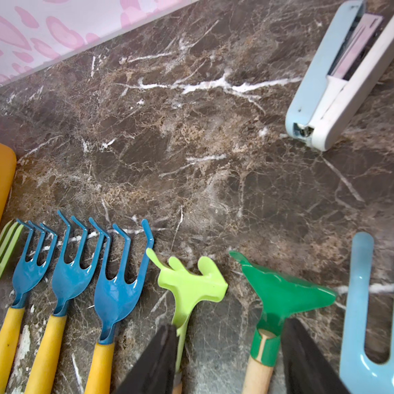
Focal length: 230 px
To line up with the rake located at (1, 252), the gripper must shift left.
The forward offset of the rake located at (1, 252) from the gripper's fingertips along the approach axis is 21.8 centimeters.
